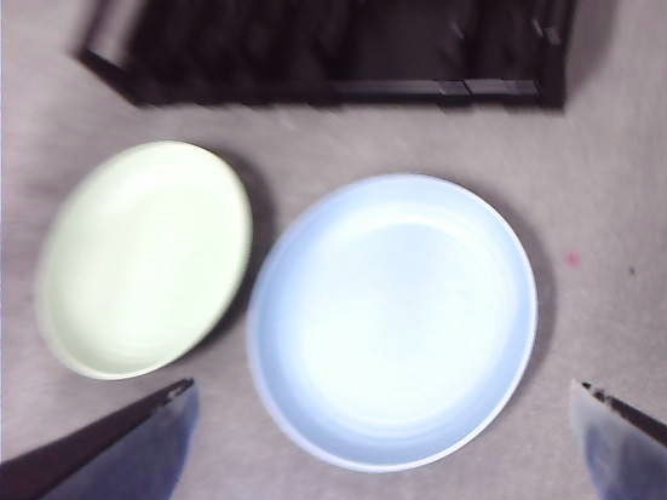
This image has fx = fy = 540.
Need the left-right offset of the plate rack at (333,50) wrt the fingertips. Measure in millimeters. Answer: 51 mm to the left.
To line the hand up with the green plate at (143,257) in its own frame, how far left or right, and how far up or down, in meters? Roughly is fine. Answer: In the gripper frame, pointing the fingers straight at the green plate at (143,257) calls for a shift of 0.22 m to the left and 0.07 m down.
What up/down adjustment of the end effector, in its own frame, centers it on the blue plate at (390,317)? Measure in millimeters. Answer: In the tool frame, the vertical correction needed to align with the blue plate at (390,317) is 85 mm down.
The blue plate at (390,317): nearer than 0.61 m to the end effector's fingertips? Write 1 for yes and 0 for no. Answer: 1
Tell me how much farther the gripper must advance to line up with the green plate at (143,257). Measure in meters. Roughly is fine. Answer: 0.33 m more.
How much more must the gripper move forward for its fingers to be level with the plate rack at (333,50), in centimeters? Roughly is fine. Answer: About 37 cm along the axis.
